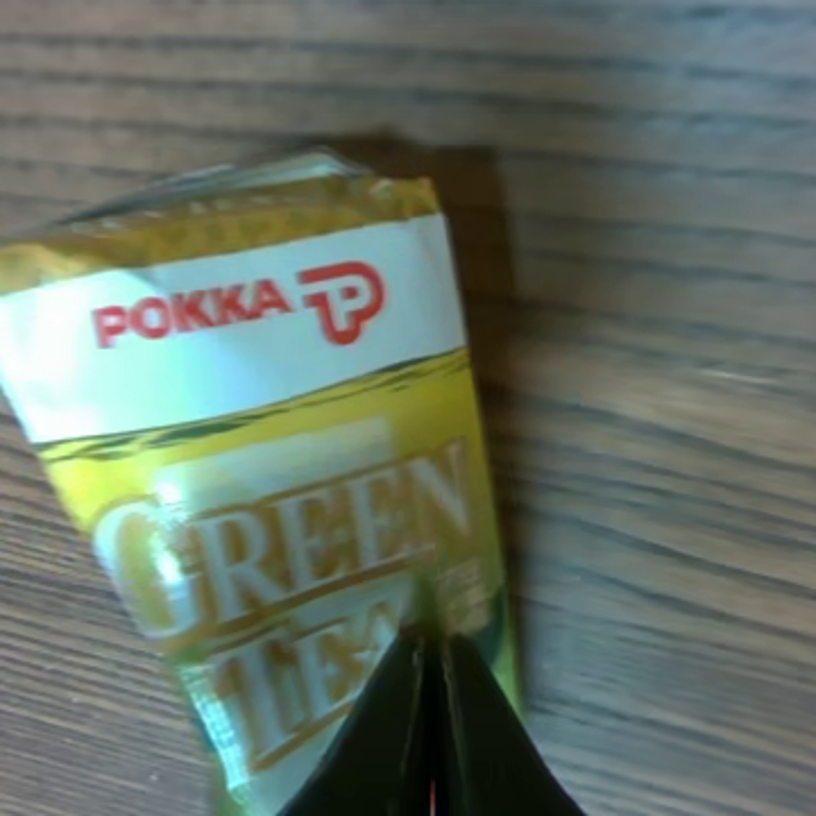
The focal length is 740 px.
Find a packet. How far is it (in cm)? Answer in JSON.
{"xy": [221, 329], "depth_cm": 8.7}
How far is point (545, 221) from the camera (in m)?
0.121
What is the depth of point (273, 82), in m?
0.119
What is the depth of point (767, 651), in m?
0.141
